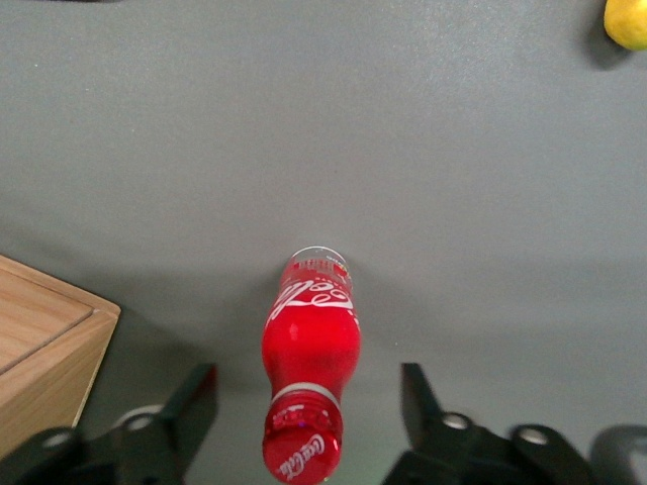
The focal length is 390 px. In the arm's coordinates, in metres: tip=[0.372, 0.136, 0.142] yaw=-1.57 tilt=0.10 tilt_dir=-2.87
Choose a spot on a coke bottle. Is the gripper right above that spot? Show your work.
Coke bottle: at (310, 349)
Where the gripper would land: (303, 376)
Offset right in the picture ~ 0.003 m
Offset up in the picture ~ 0.001 m
Picture right, in the arm's axes = (cos(yaw), sin(yaw)) = (cos(-1.57), sin(-1.57)) = (0.001, -1.000)
Picture up, in the arm's axes = (-sin(yaw), cos(yaw)) = (1.000, 0.001)
Move = offset right * picture right + offset up * picture up = 0.003 * (0.001, -1.000) + 0.001 * (1.000, 0.001) = (0.001, -0.003) m
Goal = tip + move = (0.372, 0.136) + (0.001, -0.003) = (0.373, 0.133) m
Length of the move = sqrt(0.001**2 + (-0.003)**2) = 0.003 m
Lined up (within 0.02 m)? 0.003 < 0.02, so yes
